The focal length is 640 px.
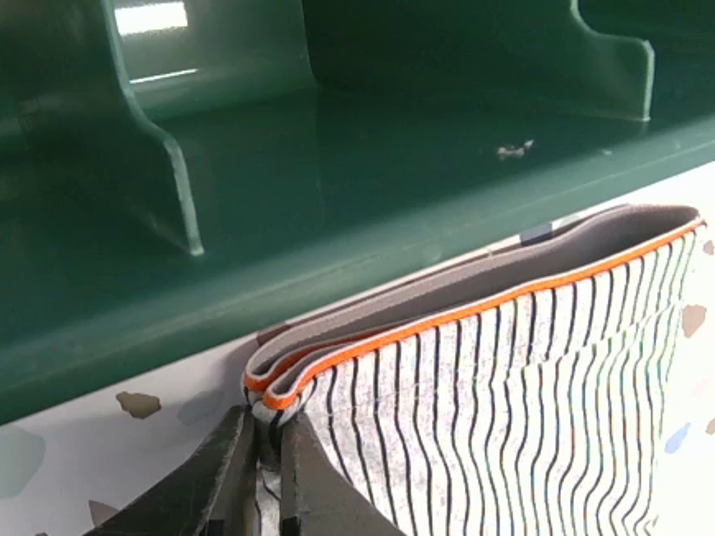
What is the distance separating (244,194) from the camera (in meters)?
0.068

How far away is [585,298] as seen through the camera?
0.645ft

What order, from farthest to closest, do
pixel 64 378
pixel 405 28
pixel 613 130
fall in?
pixel 405 28 → pixel 613 130 → pixel 64 378

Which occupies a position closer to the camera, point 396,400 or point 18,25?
point 18,25

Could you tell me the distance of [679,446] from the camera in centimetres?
28.5

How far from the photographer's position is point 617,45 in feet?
0.267

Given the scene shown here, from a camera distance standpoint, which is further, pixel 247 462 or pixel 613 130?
pixel 247 462

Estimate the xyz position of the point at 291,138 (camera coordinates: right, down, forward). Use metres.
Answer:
(-0.009, -0.018, 0.092)

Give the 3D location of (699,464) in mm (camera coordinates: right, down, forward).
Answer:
(157, 91, 301)

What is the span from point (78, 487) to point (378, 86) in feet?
0.338

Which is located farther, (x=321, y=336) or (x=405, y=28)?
(x=321, y=336)

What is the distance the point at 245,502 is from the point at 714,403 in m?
0.249

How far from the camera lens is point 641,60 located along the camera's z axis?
0.080 metres

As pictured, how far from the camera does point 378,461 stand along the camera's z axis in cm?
17.2

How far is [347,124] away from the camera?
9.8cm

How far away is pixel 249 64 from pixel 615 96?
74 millimetres

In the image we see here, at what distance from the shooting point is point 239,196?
0.220 feet

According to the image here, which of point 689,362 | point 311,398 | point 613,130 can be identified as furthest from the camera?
point 689,362

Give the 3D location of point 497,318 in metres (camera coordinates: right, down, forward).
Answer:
(0.038, 0.014, 0.181)

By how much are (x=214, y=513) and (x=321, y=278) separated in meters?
0.052

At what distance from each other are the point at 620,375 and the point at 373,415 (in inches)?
4.10

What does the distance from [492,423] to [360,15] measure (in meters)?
0.125

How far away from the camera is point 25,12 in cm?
7.9
